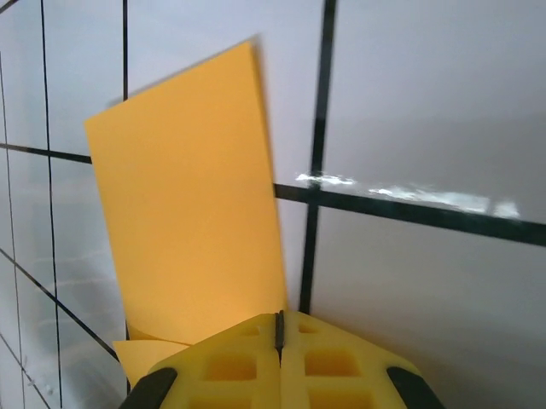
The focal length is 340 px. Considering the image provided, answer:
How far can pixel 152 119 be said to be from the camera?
12.7 cm

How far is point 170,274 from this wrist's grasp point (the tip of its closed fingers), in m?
0.06

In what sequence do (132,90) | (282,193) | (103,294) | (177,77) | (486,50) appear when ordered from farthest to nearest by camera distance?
(103,294)
(132,90)
(177,77)
(282,193)
(486,50)

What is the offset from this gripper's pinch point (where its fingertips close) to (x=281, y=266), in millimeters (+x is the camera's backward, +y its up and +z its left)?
(-3, 18, 0)

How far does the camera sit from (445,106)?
0.07 metres

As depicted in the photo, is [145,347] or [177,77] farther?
[145,347]

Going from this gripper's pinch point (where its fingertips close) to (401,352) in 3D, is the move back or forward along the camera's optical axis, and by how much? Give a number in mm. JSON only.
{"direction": "back", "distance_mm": 17}

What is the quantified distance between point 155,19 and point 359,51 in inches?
3.44

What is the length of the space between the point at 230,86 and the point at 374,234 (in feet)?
0.20

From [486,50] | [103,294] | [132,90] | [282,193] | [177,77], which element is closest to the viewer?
[486,50]

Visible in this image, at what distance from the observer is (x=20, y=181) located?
0.843ft

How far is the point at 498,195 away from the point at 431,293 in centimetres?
2.4

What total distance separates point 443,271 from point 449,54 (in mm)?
43

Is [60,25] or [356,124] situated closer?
[356,124]

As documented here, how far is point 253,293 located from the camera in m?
0.10

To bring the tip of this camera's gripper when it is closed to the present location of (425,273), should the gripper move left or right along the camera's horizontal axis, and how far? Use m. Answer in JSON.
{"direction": "right", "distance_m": 0.030}

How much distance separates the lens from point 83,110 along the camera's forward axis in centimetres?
17.3

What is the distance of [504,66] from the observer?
5.9cm

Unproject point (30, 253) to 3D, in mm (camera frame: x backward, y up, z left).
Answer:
(-258, -35, 187)

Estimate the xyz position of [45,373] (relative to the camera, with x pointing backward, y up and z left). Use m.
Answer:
(-0.260, -0.129, 0.177)

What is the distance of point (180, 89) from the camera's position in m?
0.12

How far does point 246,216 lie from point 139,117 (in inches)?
2.62

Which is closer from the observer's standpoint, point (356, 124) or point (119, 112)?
point (356, 124)

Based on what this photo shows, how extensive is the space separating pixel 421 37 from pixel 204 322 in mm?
106

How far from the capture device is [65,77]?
0.18 m

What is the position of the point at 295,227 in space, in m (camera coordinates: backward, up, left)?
(-0.092, -0.005, -0.006)

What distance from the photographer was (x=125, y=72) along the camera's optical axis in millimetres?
142
